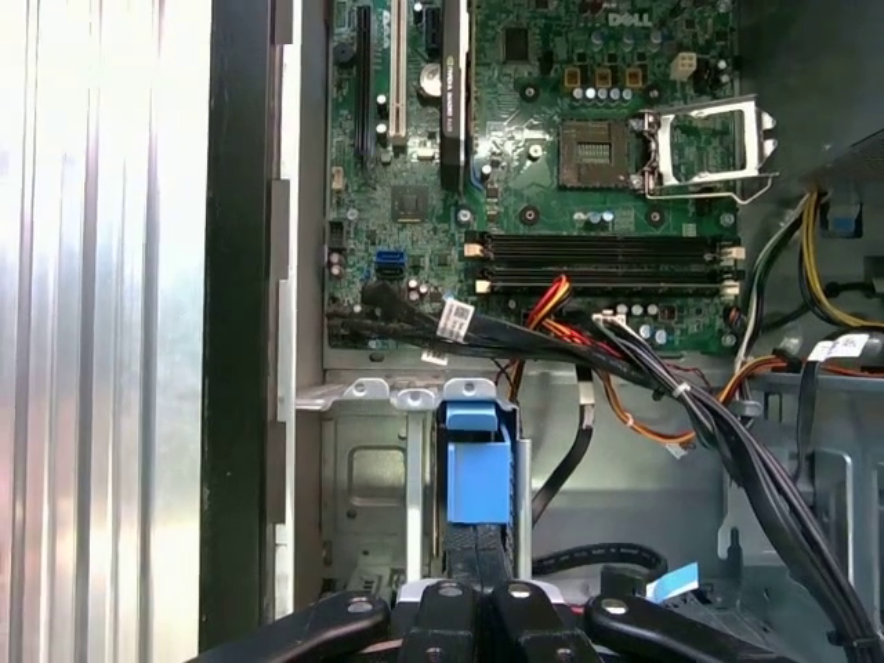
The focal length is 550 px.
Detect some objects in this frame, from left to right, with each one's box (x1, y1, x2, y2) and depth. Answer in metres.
- green motherboard: [326, 0, 739, 354]; 0.327 m
- metal CPU socket bracket: [630, 95, 778, 204]; 0.322 m
- yellow wire: [801, 192, 884, 329]; 0.300 m

